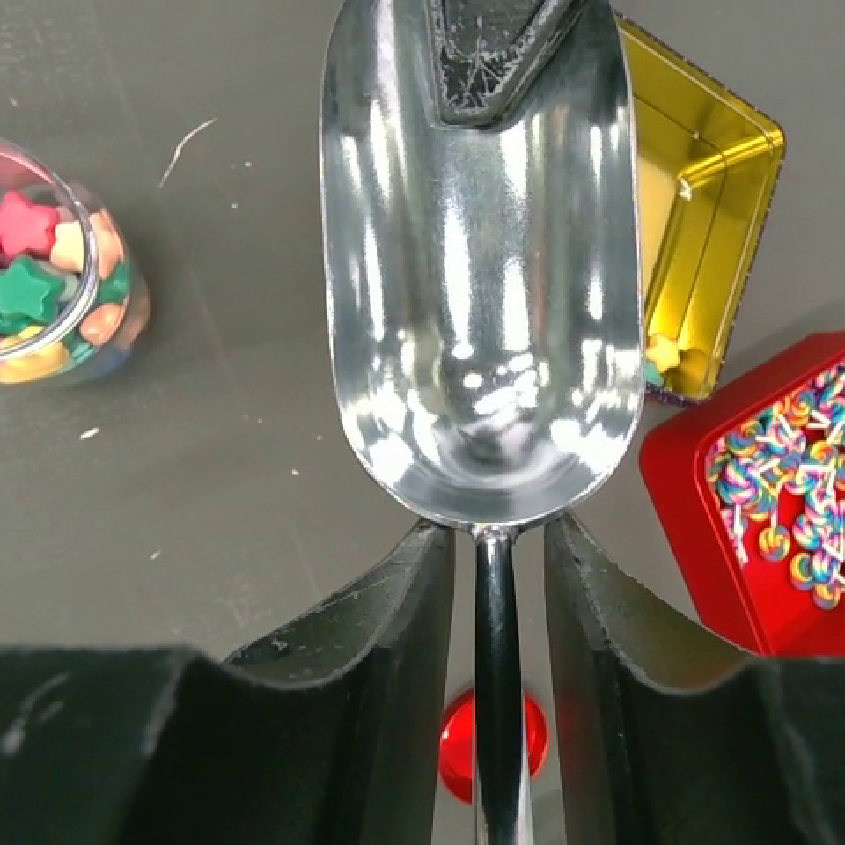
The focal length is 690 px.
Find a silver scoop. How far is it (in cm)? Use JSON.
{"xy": [484, 242], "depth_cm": 12.6}
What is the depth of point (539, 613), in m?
0.40
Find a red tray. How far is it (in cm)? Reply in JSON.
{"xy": [750, 602], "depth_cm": 38.7}
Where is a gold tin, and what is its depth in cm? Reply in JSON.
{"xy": [712, 154], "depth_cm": 42.2}
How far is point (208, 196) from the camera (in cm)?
32.0
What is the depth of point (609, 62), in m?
0.12
